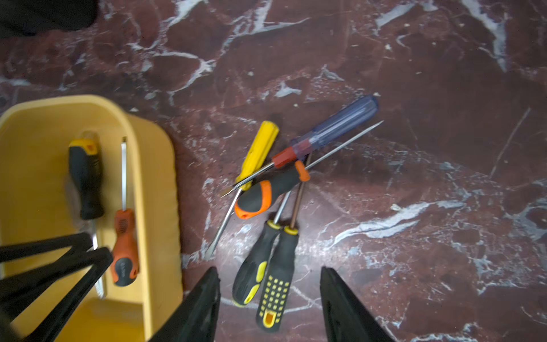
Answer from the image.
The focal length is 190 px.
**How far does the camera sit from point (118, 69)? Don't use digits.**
twenty-three centimetres

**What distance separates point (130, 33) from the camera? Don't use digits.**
twenty-two centimetres

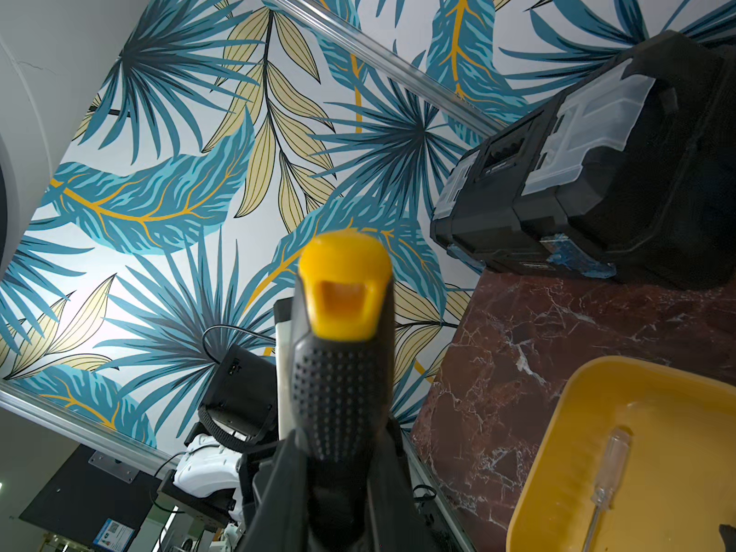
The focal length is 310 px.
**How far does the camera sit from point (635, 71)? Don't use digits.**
thirty-two centimetres

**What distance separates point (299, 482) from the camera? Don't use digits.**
seven centimetres

